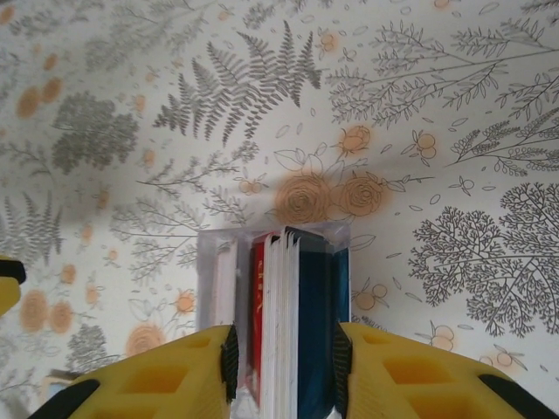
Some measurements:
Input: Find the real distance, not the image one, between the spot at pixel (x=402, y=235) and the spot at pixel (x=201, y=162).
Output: roughly 16.6 centimetres
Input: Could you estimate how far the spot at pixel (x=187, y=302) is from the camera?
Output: roughly 26.3 centimetres
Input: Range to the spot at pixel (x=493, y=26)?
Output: roughly 21.0 centimetres
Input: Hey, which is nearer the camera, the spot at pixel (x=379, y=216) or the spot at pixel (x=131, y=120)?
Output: the spot at pixel (x=379, y=216)
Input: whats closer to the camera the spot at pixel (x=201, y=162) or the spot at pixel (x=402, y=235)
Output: the spot at pixel (x=402, y=235)
